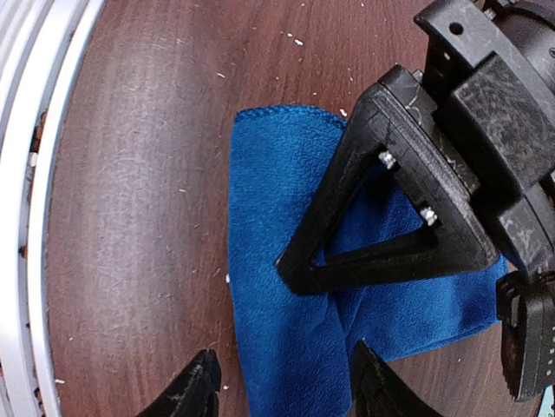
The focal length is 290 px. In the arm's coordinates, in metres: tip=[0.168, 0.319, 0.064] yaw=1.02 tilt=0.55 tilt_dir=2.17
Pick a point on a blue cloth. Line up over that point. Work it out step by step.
Blue cloth: at (296, 340)
Where the gripper would land: (275, 346)
Gap right in the image ≈ 0.008 m
Gap up in the image ≈ 0.002 m
Image right, in the arm's axes = (cos(yaw), sin(yaw)) = (cos(1.02), sin(1.02)) = (0.523, 0.852)
Image up, in the arm's axes = (-sin(yaw), cos(yaw)) = (-0.852, 0.523)
Move = gap right × image right + gap up × image up = 0.008 × (0.523, 0.852) + 0.002 × (-0.852, 0.523) = (0.002, 0.008) m
Target = tip + move = (0.168, 0.319) + (0.002, 0.008) = (0.170, 0.327) m
Distance to move = √(0.002² + 0.008²) = 0.008 m
Lined up before the move (within 0.02 m)? 0.008 < 0.02, so yes
